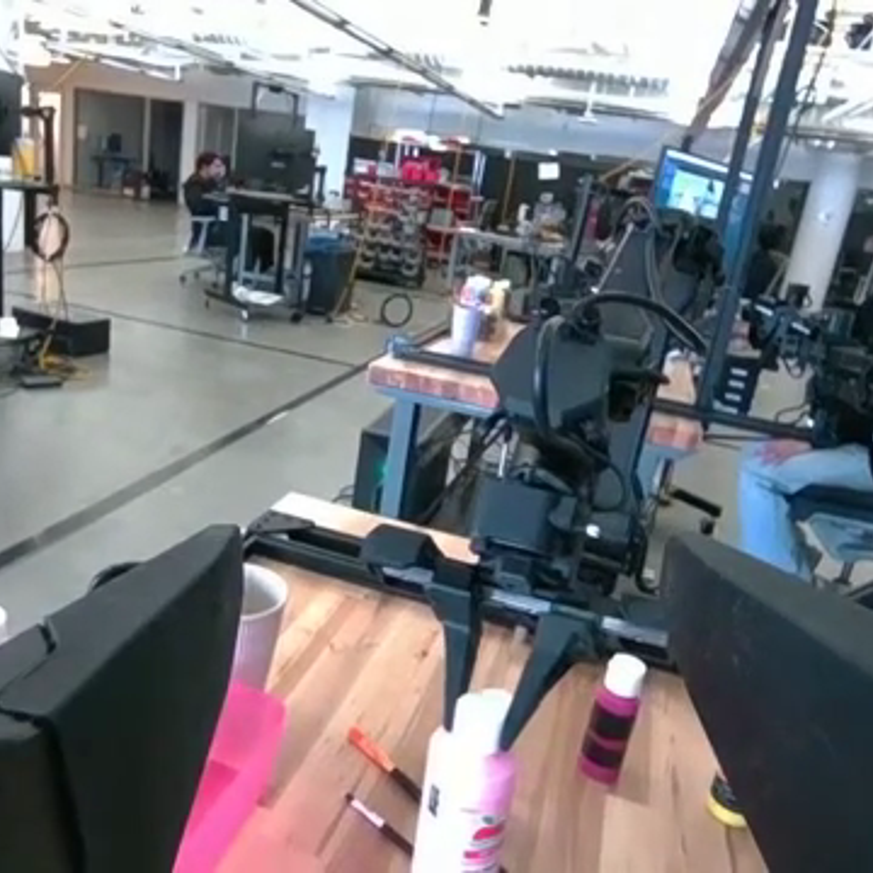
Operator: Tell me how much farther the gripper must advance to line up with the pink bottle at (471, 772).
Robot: roughly 23.9 centimeters
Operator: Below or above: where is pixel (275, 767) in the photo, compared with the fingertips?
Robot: below
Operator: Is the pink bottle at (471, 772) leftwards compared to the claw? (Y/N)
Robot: N
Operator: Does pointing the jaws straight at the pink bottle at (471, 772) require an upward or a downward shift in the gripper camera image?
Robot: down
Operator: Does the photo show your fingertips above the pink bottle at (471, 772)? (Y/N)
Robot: Y
